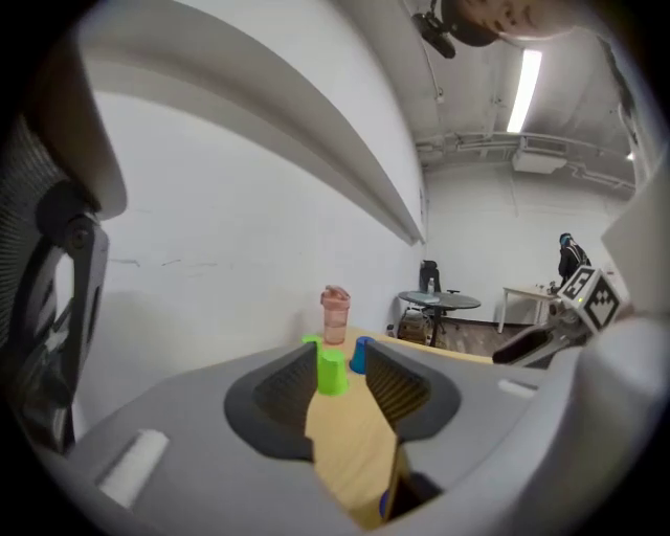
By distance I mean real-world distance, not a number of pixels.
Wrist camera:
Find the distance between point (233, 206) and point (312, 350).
0.384 m

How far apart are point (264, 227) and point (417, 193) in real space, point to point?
2.065 m

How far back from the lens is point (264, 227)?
0.404 m

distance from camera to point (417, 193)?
1.812 m

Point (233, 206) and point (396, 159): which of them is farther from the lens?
Point (396, 159)

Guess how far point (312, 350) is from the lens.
0.100 m

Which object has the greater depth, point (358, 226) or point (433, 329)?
Point (433, 329)

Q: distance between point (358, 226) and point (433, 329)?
1.283 m

